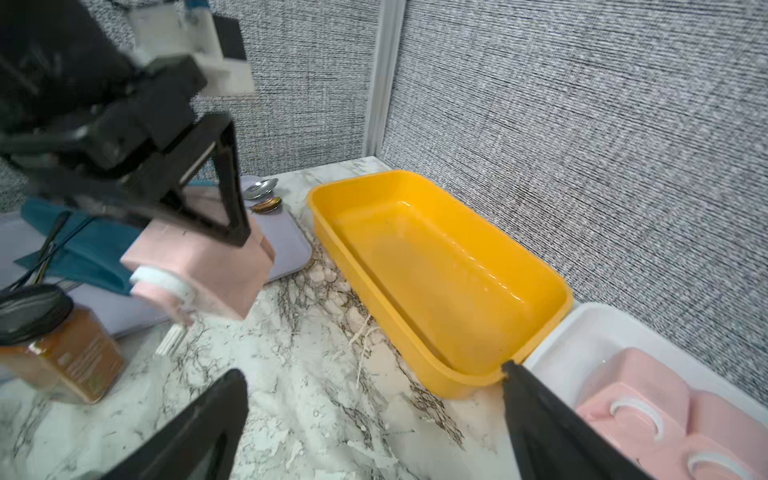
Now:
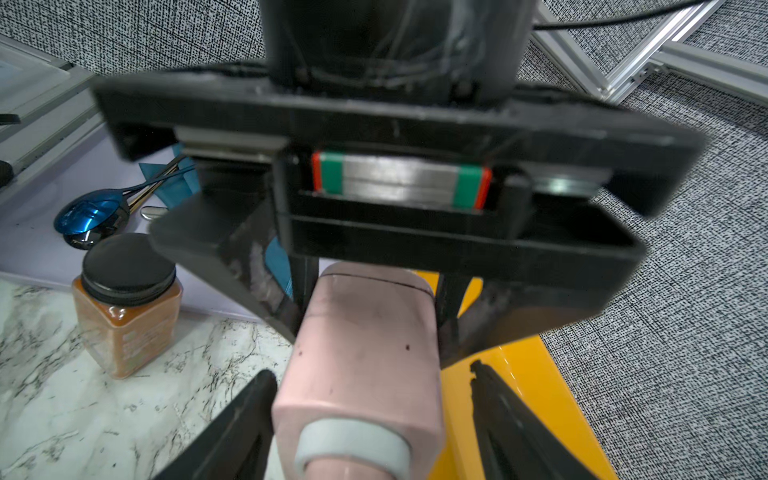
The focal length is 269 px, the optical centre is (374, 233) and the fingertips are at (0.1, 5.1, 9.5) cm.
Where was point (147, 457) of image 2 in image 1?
[148, 429]
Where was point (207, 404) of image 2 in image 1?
[181, 377]
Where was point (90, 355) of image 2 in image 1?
[61, 403]
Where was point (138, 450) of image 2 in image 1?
[138, 431]
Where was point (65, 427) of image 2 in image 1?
[69, 451]
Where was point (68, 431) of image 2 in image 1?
[73, 452]
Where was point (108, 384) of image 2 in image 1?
[88, 411]
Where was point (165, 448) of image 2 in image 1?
[160, 418]
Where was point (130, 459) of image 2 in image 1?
[135, 437]
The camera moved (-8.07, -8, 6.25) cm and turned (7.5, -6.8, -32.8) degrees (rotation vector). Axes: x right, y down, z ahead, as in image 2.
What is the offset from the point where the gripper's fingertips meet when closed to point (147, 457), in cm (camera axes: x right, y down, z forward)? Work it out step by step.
Match in image 1: (148, 429)
Lens distortion: small
Corrected for the turn = (148, 429) rotated by (-7.5, 6.8, 32.8) degrees = (110, 315)
Disparity in y = 315 - 457 = -142 px
Pixels from centre = 315 - 233 = 82 px
Depth = (focal length * move down - pixels from centre * move ahead) / disparity = (269 * (-8) - 82 * 6.25) / (-142) = (-2152 - 512.5) / (-142) = -2664.5 / (-142) = 18.8 cm
Right of the camera: about -15.9 cm
Down from the camera: about 14.7 cm
Offset = (right, down, depth) - fingertips = (-15.9, 14.7, 18.8) - (0.1, 5.1, 9.5) = (-16.0, 9.6, 9.3) cm
Between the fingers? no
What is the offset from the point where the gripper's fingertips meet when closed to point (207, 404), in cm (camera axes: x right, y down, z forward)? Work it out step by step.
Match in image 1: (181, 377)
Lens distortion: small
Corrected for the turn = (181, 377) rotated by (-7.5, 6.8, 32.8) degrees = (164, 290)
Disparity in y = 290 - 404 = -114 px
Pixels from centre = 290 - 233 = 57 px
Depth = (focal length * move down - pixels from centre * move ahead) / disparity = (269 * (-8) - 57 * 6.25) / (-114) = (-2152 - 356.25) / (-114) = -2508.25 / (-114) = 22.0 cm
Right of the camera: about -13.6 cm
Down from the camera: about 13.1 cm
Offset = (right, down, depth) - fingertips = (-13.6, 13.1, 22.0) - (0.1, 5.1, 9.5) = (-13.7, 8.0, 12.5) cm
Between the fingers? no
